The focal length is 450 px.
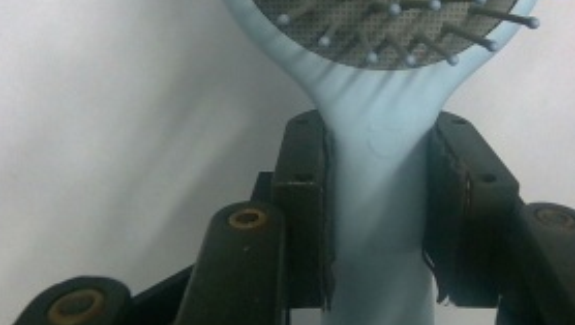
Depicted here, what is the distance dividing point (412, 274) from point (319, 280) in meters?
0.023

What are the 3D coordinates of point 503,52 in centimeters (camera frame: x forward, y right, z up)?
(13.9, 7.1, 3.6)

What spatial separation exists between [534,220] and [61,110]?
13.4 centimetres

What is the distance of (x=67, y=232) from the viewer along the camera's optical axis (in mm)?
142

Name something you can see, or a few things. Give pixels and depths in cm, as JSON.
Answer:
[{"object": "pale blue hairbrush", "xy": [381, 19], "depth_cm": 8.4}]

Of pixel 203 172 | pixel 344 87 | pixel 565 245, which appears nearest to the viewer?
pixel 565 245

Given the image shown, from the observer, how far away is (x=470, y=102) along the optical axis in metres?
0.139

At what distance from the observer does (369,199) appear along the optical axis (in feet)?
0.297

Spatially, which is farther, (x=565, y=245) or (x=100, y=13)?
(x=100, y=13)

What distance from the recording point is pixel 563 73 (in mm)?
138

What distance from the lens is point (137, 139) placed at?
142 mm

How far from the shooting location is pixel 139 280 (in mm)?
141

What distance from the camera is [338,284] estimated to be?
9.3 centimetres

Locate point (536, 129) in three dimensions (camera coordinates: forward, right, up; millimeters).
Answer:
(138, 81, 11)

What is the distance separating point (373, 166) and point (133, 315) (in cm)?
5.0

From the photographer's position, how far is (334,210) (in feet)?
0.303
